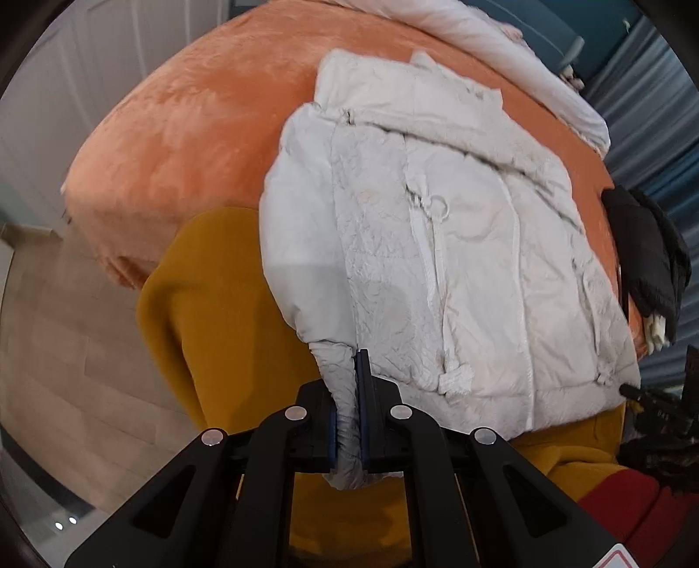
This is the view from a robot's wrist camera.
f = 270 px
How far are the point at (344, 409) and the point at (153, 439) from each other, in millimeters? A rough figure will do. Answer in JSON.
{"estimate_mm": 1001}
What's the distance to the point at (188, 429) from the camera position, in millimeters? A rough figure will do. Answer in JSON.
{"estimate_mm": 698}
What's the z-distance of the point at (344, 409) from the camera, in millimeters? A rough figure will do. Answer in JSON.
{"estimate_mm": 91}
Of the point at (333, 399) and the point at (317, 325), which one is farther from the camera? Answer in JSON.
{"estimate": "point at (317, 325)"}
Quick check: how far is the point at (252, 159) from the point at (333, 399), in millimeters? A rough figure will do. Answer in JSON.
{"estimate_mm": 269}
